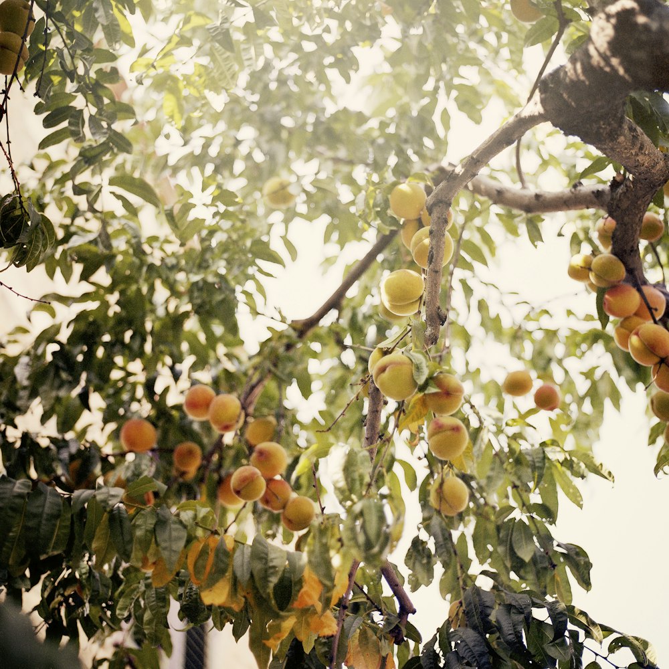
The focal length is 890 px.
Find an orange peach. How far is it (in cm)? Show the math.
Position in the image: (225, 413)
Edge pixels: (222, 394), (229, 431)
Size in pixels = sqrt((229 - 222)^2 + (431 - 394)^2) = 38 px
Real size: about 7.2 cm
Depth = focal length * real size / size in pixels = 890 * 7.2 / 38 = 168.6 cm
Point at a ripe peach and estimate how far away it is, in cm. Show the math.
Position in the image: (425, 247)
Edge pixels: (411, 247), (452, 248)
Size in pixels = sqrt((452 - 411)^2 + (248 - 247)^2) = 41 px
Real size: about 6.3 cm
Depth = focal length * real size / size in pixels = 890 * 6.3 / 41 = 136.8 cm
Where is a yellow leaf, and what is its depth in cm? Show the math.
Position in the image: (309, 591)
Edge pixels: (305, 607), (308, 565)
Size in pixels = sqrt((308 - 305)^2 + (607 - 565)^2) = 42 px
Real size: about 5.6 cm
Depth = focal length * real size / size in pixels = 890 * 5.6 / 42 = 118.7 cm
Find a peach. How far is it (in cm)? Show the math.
Position in the image: (447, 437)
Edge pixels: (440, 417), (453, 458)
Size in pixels = sqrt((453 - 440)^2 + (458 - 417)^2) = 43 px
Real size: about 5.6 cm
Depth = focal length * real size / size in pixels = 890 * 5.6 / 43 = 115.9 cm
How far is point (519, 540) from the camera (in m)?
1.28
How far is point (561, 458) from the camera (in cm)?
139.7
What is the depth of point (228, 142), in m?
1.84
